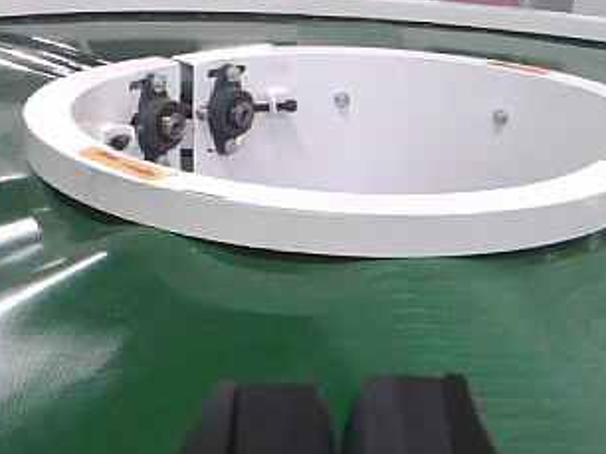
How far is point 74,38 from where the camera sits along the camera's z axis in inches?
52.74

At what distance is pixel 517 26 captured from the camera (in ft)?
5.289

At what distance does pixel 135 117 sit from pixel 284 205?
0.412m

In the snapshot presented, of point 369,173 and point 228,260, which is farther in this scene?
point 369,173

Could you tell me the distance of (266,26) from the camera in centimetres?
151.6

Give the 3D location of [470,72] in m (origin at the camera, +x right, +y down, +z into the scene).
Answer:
(0.199, -0.183, 1.142)

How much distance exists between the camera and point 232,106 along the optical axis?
109.0 cm

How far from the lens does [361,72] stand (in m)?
1.171

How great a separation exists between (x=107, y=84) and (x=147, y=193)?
0.333 m

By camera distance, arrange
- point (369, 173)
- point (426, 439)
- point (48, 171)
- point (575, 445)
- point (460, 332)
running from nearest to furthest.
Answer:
1. point (426, 439)
2. point (575, 445)
3. point (460, 332)
4. point (48, 171)
5. point (369, 173)

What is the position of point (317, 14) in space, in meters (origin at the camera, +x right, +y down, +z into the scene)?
(0.027, -0.361, 1.643)

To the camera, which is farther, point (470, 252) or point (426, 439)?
point (470, 252)

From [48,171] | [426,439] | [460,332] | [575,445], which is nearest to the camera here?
[426,439]

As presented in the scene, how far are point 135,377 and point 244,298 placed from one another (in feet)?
0.359

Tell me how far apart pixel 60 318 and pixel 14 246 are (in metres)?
0.113

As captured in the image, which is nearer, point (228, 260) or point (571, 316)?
point (571, 316)

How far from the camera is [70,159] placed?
2.303 ft

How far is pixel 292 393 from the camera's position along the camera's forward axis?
118 millimetres

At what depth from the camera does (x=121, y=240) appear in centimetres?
65.2

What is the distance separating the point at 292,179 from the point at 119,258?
575 millimetres

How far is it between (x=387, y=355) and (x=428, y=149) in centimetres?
68.3

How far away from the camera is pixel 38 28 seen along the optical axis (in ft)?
4.577

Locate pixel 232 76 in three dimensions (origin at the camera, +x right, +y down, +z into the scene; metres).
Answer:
(-0.078, -0.170, 1.095)
